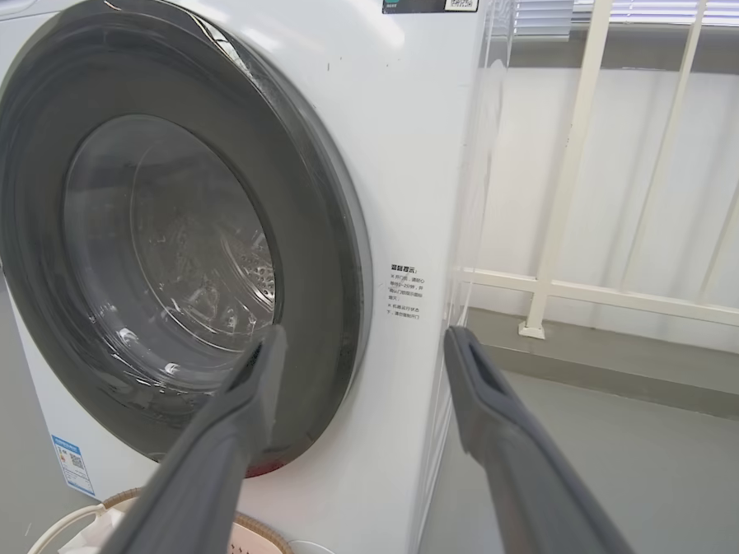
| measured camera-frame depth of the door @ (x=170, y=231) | 0.47 meters. |
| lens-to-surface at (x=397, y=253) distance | 0.34 meters. |
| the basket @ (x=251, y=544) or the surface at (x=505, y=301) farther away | The surface at (x=505, y=301). |
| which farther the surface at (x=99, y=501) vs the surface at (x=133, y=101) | The surface at (x=99, y=501). |
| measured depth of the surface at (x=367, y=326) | 0.36 meters. |
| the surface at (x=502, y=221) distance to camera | 1.23 meters. |
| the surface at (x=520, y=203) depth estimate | 1.21 meters. |
